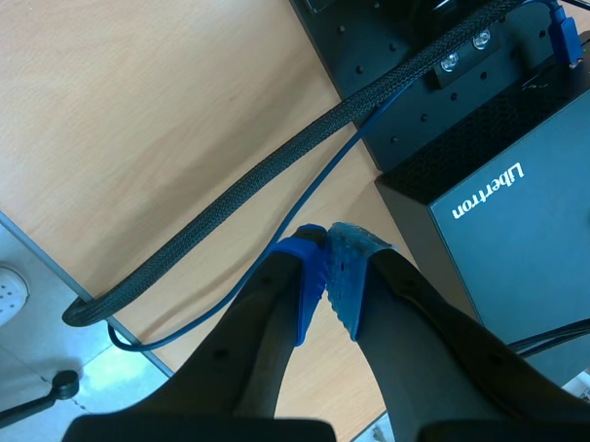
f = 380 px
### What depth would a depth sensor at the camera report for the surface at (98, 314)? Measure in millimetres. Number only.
270

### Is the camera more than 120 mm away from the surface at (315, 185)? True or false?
true

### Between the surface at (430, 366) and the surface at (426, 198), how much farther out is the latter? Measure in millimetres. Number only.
183

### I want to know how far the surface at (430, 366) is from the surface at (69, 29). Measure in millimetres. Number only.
267

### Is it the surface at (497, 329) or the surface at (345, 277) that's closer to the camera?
surface at (345, 277)

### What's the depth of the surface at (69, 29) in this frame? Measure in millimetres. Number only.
230

